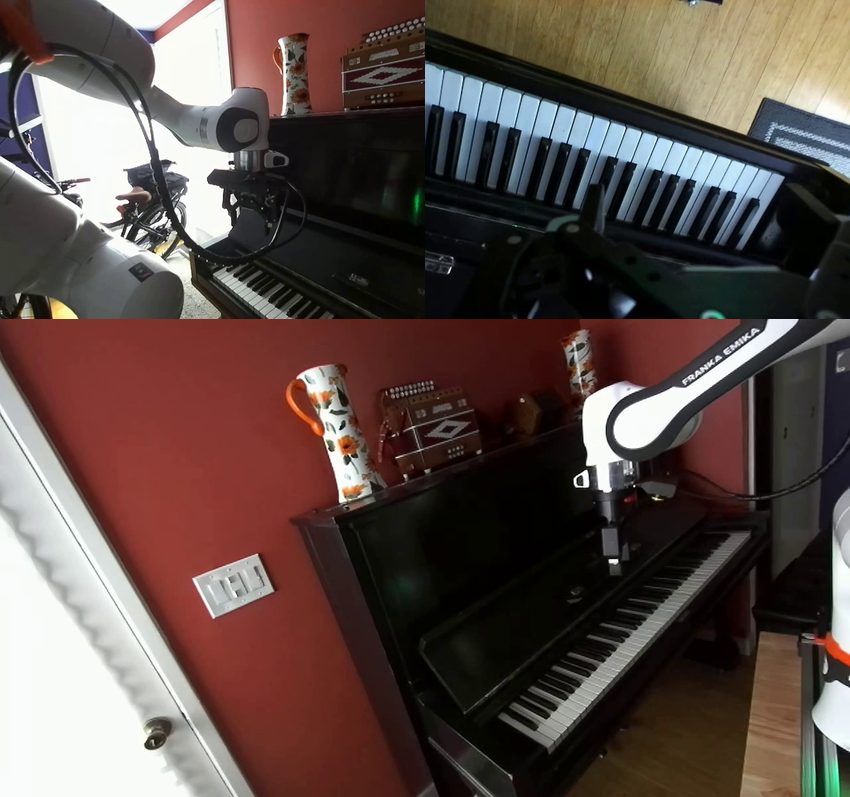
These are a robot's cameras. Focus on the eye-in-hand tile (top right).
Input: Compute the depth of the wood floor at pixel (652, 53) in camera coordinates. Answer in a sentence.
Output: The camera is 43.5 in from the wood floor at pixel (652, 53).
Input: Give the depth of the grey mat at pixel (847, 143) relative to the camera. Tell me briefly.
Output: About 51.5 in.
Input: Tell me the distance from the viewpoint to the point at (493, 20). Tell me briefly.
Output: About 42.1 in.
Input: Which object has the greater depth, the point at (675, 288) or the point at (447, 33)? Answer in a sentence.
Output: My answer is the point at (447, 33).
Input: Which one is more distant from the lens: the point at (795, 105) or the point at (564, 164)? Answer in a sentence.
Output: My answer is the point at (795, 105).
Input: how far is it the point at (675, 288) to the point at (795, 105)
Tell me briefly.
Output: Around 51.2 in.
Input: what is distance of the point at (552, 94) to the camera
Tell me briefly.
Output: 17.3 in from the camera.
